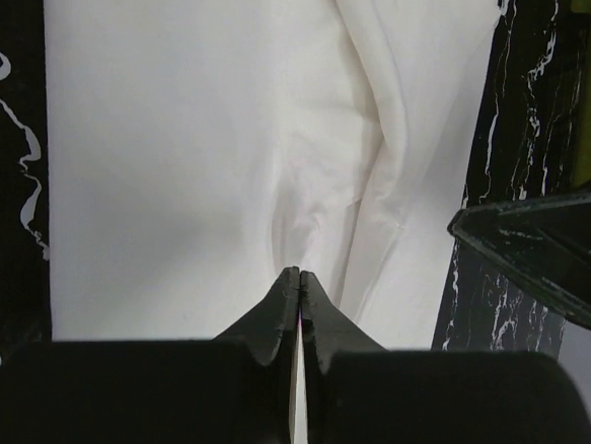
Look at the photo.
Input: Which of these is closer to the viewer: pixel [371, 32] or pixel [163, 2]?
Output: pixel [163, 2]
Input: I'd like to know the distance between pixel [163, 2] and pixel [511, 221]. (in cm) A rough figure will do.
Output: around 17 cm
Input: Which of these is closer to the viewer: pixel [568, 200] or pixel [113, 287]?
Output: pixel [113, 287]
Input: Estimate how far from the lens pixel [511, 221] is. (in cm) A rough figure will do.
Output: around 18 cm
Input: What's the camera depth reading for pixel [241, 168]? (in cm) A rough figure will do.
Output: around 17 cm
Input: distance from camera to pixel [12, 98]? (in cm) A rough figure will do.
Output: around 12 cm
Input: How far is pixel [568, 200] to pixel [371, 32]? (in cm) A rough figure will do.
Output: around 12 cm
